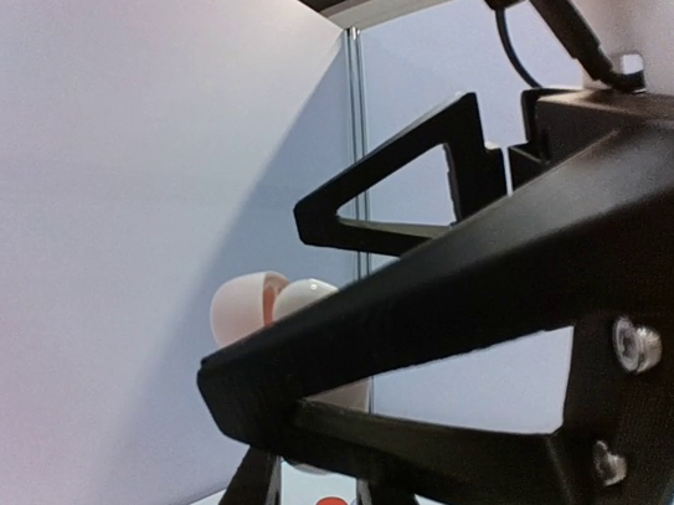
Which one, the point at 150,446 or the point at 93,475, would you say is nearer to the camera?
the point at 93,475

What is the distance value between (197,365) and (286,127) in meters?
0.456

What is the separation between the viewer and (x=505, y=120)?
0.751m

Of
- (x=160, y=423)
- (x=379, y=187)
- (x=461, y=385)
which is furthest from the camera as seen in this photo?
(x=379, y=187)

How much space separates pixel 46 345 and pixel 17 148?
240 mm

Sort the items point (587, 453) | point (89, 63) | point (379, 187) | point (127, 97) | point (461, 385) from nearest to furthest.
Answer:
point (587, 453)
point (89, 63)
point (127, 97)
point (461, 385)
point (379, 187)

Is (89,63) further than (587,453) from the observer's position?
Yes

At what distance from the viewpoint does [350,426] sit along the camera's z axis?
0.065 meters

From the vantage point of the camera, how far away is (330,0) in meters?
2.621

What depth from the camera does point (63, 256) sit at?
0.443 meters

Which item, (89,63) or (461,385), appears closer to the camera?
(89,63)

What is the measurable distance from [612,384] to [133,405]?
23.55 inches

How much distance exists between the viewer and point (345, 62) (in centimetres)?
93.4

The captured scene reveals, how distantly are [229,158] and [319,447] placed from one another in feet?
2.115

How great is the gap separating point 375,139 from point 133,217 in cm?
59.0

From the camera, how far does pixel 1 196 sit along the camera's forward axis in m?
0.377

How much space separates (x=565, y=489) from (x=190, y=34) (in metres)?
0.705

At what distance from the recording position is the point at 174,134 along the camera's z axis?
1.879 feet

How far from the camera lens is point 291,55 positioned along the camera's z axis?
0.778m

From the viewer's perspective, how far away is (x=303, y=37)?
807 millimetres

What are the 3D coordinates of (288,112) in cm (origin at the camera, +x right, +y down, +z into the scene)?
(-9.1, -26.7, 77.4)

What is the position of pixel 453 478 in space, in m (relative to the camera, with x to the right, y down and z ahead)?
(0.018, 0.035, 0.058)

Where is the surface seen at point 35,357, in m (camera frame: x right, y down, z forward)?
(-0.358, 0.132, 0.407)
